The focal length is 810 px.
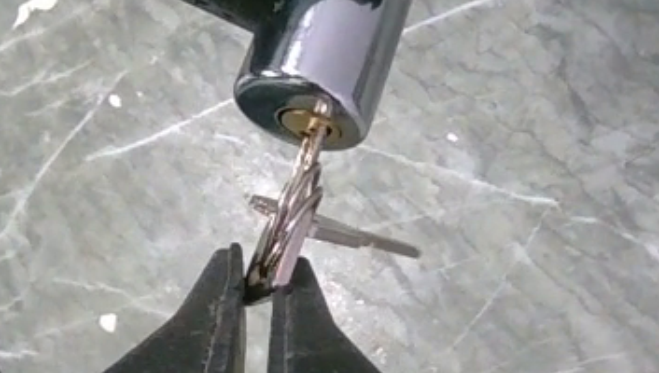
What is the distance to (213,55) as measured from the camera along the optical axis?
37.1 centimetres

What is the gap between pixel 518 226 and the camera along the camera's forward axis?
0.983ft

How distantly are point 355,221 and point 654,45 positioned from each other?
0.128 metres

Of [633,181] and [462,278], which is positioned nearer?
[633,181]

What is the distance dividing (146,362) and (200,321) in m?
0.015

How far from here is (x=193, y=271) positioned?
0.360 m

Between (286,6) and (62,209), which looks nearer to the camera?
(286,6)

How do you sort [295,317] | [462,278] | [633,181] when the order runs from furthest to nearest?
[462,278]
[633,181]
[295,317]

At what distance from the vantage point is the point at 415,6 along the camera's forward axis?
32.9 cm

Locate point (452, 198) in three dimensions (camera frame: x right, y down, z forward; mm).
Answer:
(47, 4, 312)

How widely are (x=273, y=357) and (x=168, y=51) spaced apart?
305mm

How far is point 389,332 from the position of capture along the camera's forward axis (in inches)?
12.46

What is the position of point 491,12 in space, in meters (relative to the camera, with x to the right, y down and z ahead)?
(0.062, -0.068, 0.314)

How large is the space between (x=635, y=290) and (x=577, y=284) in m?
0.019

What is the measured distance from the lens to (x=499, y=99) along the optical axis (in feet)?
1.014

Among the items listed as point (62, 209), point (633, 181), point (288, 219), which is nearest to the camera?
point (288, 219)

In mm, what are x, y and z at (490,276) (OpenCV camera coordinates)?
(59, 33, 302)

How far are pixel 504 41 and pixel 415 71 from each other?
3.7 cm

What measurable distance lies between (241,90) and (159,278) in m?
0.246

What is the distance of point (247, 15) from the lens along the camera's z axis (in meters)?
0.155

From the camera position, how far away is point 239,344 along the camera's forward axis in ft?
0.324

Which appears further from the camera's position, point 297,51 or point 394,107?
point 394,107

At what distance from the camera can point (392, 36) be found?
0.464 feet
